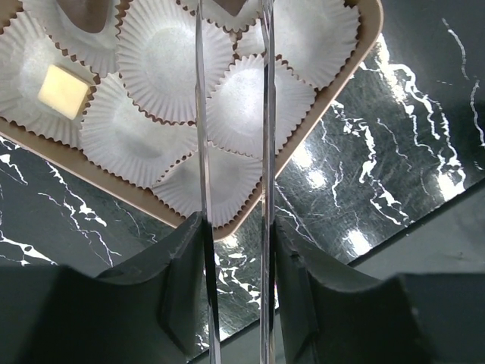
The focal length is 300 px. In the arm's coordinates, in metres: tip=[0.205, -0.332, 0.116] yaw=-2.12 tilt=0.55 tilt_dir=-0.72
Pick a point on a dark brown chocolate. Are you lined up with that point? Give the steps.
Dark brown chocolate: pixel (88, 14)
Spot straight below the gripper: (229, 170)
Gap right in the picture: about -0.090 m
Gap up in the picture: about 0.108 m
Picture right, in the arm's axes = (cos(yaw), sin(yaw)) = (cos(-2.12), sin(-2.12)) = (-0.522, -0.853)
Picture up, in the arm's axes = (-sin(yaw), cos(yaw)) = (0.853, -0.522)
Move = gap right * picture right + gap up * picture up = -0.090 * (-0.522, -0.853) + 0.108 * (0.853, -0.522) = (0.139, 0.020) m
Goal = tip + move = (0.205, -0.332) + (0.139, 0.020) = (0.344, -0.312) m
Length of the move = sqrt(0.139^2 + 0.020^2) = 0.140 m
Lined up (within 0.02 m)? 0.140 >= 0.02, so no
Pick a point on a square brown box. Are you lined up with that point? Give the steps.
Square brown box: pixel (71, 159)
Spot straight below the gripper: (229, 170)
Gap right in the picture: about -0.107 m
Gap up in the picture: about 0.018 m
Picture right, in the arm's axes = (cos(yaw), sin(yaw)) = (cos(-2.12), sin(-2.12)) = (-0.522, -0.853)
Picture up, in the arm's axes = (-sin(yaw), cos(yaw)) = (0.853, -0.522)
Move = gap right * picture right + gap up * picture up = -0.107 * (-0.522, -0.853) + 0.018 * (0.853, -0.522) = (0.071, 0.082) m
Goal = tip + move = (0.205, -0.332) + (0.071, 0.082) = (0.276, -0.250) m
Length of the move = sqrt(0.071^2 + 0.082^2) = 0.108 m
Lined up (within 0.02 m)? 0.108 >= 0.02, so no
